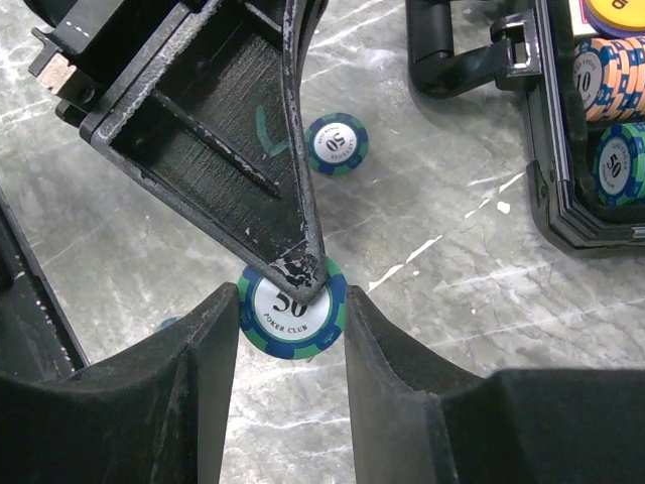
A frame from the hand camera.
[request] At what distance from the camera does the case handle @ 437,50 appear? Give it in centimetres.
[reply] I'd estimate 24.6 cm.
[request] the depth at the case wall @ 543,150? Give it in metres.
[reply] Roughly 0.211 m from the viewpoint.
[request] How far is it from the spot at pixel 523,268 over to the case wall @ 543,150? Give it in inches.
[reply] Estimated: 2.5 in.
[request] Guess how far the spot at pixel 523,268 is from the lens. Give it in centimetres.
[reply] Maybe 23.8 cm.
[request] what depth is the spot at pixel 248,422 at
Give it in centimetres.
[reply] About 24.5 cm.
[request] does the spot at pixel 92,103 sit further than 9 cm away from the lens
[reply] Yes.
